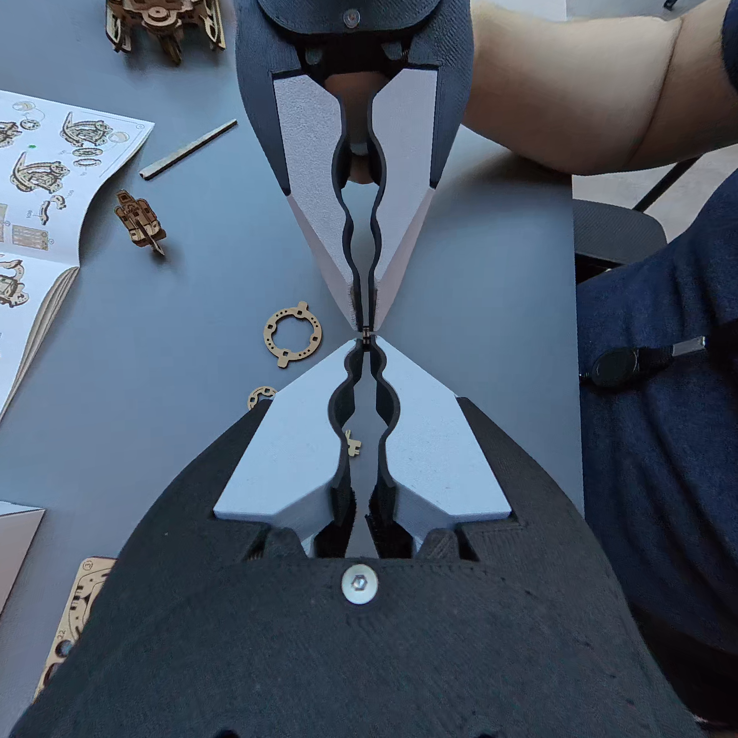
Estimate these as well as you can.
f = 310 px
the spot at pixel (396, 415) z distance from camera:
90 mm
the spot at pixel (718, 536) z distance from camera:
171 mm
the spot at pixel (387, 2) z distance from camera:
111 mm
